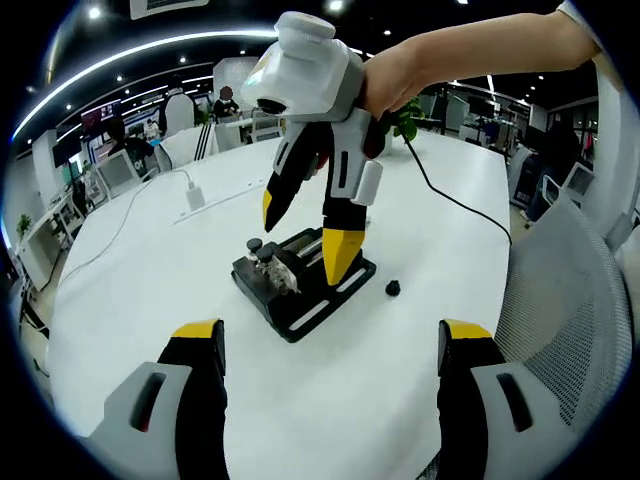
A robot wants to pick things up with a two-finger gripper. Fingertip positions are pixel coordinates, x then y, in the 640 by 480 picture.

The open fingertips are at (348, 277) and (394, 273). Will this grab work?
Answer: No

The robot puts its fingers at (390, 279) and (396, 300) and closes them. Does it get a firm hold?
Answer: Yes

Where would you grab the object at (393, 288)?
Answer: [[375, 289], [409, 289]]

